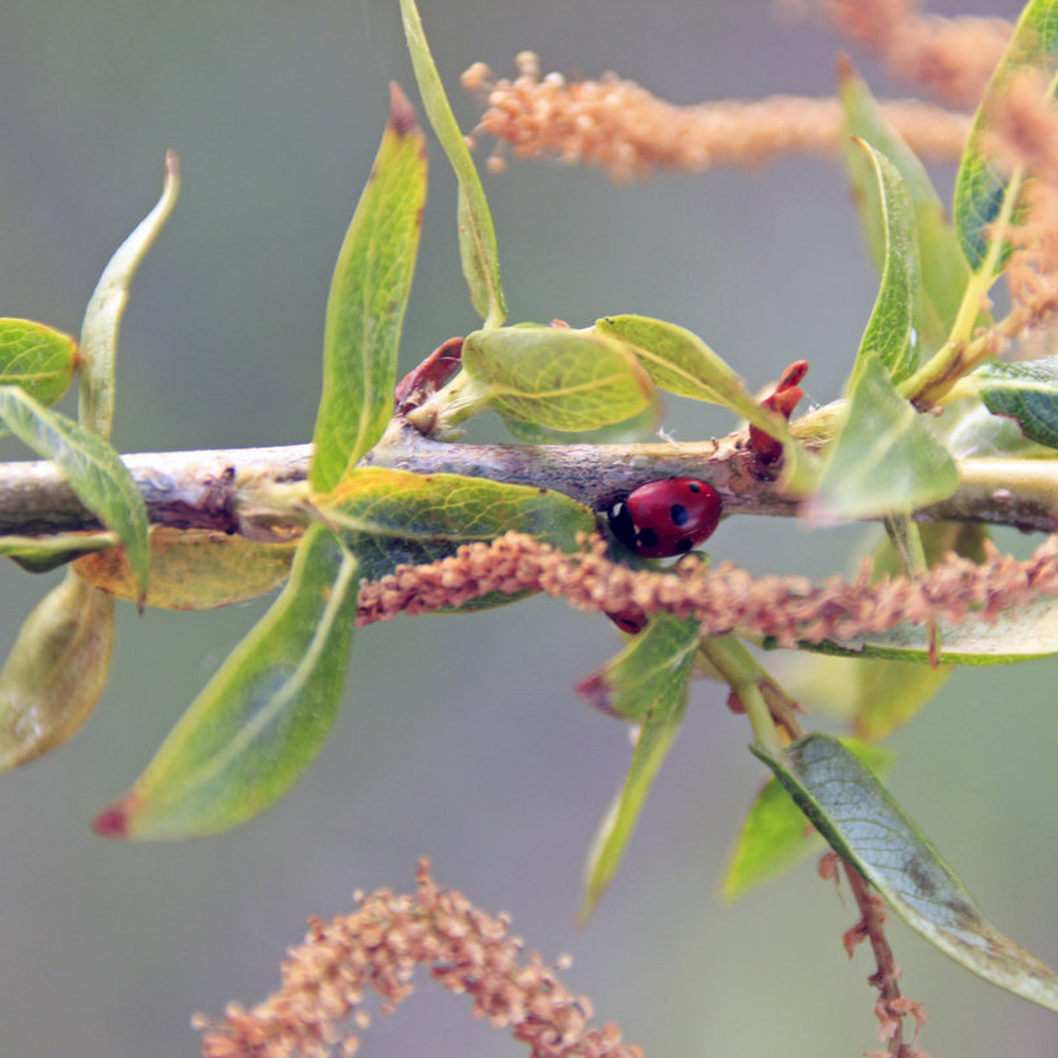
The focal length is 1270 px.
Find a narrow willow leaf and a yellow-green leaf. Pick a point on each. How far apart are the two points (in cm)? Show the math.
Narrow willow leaf: pixel (933, 888), depth ≈ 6.0 cm
Yellow-green leaf: pixel (370, 300), depth ≈ 5.7 cm
Gap across the image ≈ 3.8 cm
Depth gap = 6.0 - 5.7 = 0.3 cm
Total distance = sqrt(gap across the image^2 + depth gap^2) = sqrt(3.8^2 + 0.3^2) = 3.8 cm
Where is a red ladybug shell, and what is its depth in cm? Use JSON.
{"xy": [667, 516], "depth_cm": 6.5}
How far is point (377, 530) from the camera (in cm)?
6.1
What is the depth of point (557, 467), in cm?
6.9
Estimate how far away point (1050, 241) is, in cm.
6.4
